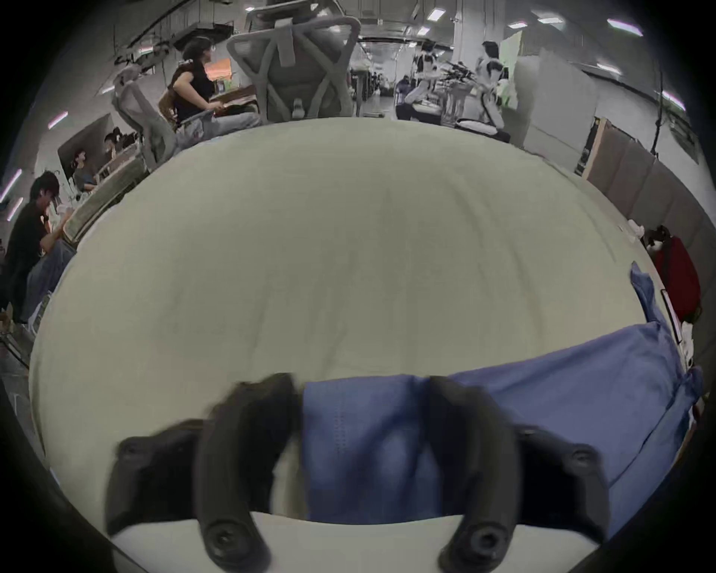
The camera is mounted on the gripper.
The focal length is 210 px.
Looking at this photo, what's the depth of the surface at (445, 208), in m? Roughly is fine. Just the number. 0.21
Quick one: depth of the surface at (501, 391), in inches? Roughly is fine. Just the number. 4
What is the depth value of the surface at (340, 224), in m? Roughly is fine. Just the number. 0.19
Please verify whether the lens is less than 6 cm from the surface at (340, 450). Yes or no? no
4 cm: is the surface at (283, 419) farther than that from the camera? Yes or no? yes
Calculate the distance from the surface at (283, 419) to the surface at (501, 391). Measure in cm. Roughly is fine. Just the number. 12
